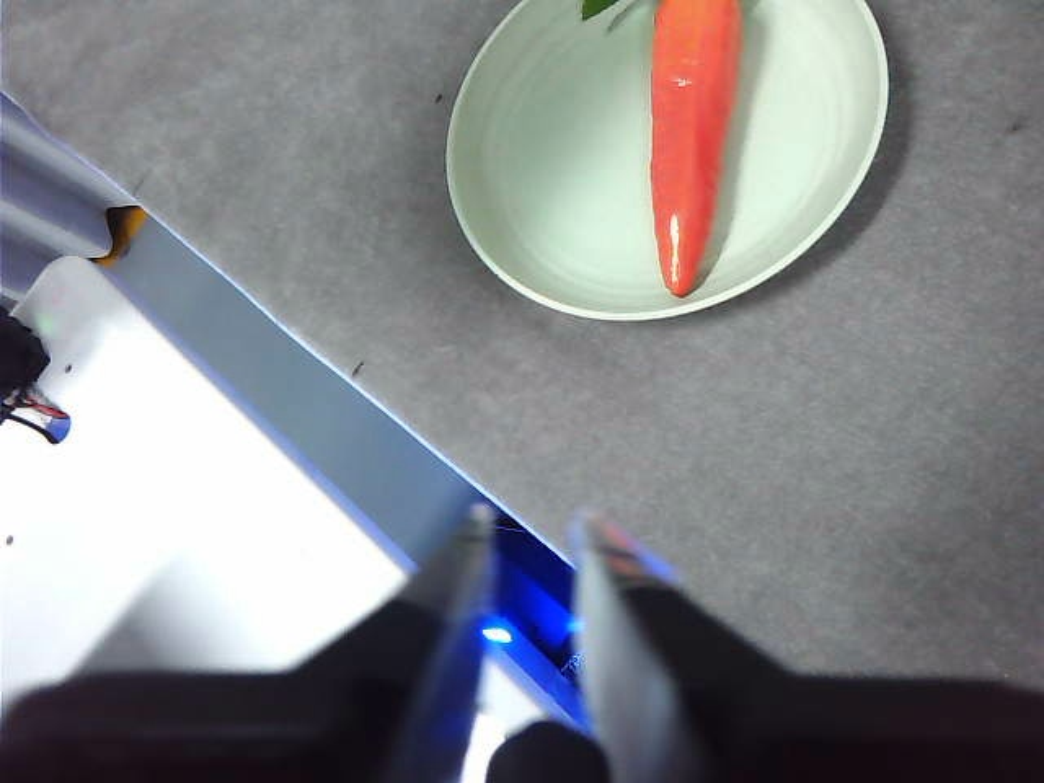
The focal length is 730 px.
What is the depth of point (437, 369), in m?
0.368
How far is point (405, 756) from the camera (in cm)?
7.0
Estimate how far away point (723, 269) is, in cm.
32.6
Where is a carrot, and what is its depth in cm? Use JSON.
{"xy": [697, 33], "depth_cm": 32.3}
